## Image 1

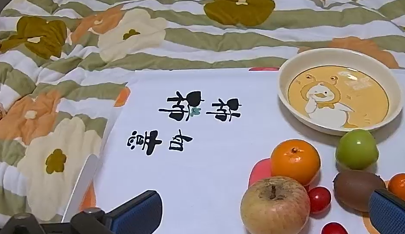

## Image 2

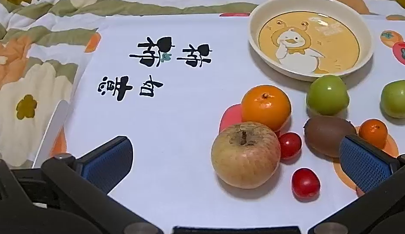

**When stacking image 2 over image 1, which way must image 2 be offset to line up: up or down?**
down

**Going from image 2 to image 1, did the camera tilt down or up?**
up

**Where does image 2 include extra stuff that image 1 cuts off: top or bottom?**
bottom

